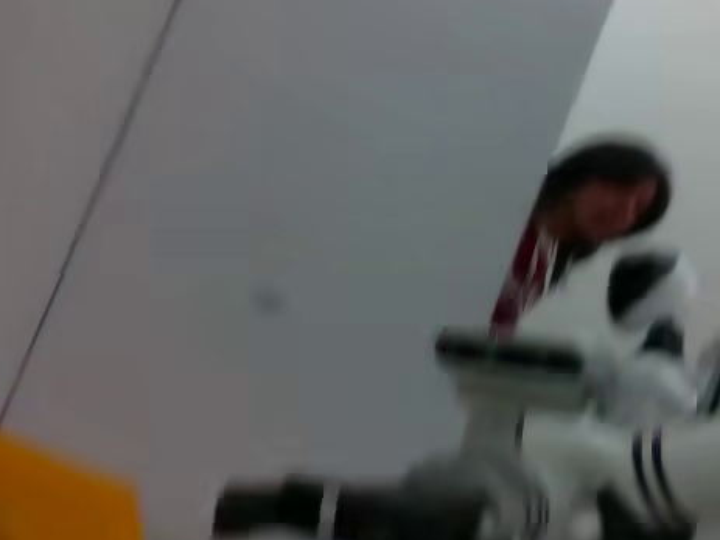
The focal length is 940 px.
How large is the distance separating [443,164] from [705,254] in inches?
64.15

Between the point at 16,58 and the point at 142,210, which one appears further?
the point at 142,210

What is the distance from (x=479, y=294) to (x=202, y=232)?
269 mm

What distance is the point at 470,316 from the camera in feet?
2.883

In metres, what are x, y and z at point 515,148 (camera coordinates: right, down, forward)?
(0.146, -0.114, 0.894)

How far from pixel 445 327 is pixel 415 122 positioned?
19.8 centimetres

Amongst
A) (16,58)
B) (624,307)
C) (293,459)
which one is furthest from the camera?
(624,307)

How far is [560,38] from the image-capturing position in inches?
35.61

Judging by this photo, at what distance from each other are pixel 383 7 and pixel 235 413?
1.359ft

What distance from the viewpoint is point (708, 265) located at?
2333 mm

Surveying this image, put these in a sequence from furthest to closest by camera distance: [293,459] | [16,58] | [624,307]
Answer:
[624,307]
[293,459]
[16,58]

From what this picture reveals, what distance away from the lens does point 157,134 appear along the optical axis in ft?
3.009

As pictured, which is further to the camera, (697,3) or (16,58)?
(697,3)

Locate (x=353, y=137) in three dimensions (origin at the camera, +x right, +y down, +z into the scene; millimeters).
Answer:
(-6, -127, 904)

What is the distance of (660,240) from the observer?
2.362 m

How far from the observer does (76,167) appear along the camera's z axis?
865 mm

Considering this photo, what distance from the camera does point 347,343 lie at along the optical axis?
883mm

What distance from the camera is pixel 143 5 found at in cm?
87.9

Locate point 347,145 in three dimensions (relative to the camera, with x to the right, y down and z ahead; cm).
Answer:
(-1.2, -11.9, 90.4)

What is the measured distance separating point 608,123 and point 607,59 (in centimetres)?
17.0

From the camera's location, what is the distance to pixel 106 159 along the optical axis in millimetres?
913

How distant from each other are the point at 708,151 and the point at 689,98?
0.470 ft

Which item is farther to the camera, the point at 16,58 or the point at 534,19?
the point at 534,19
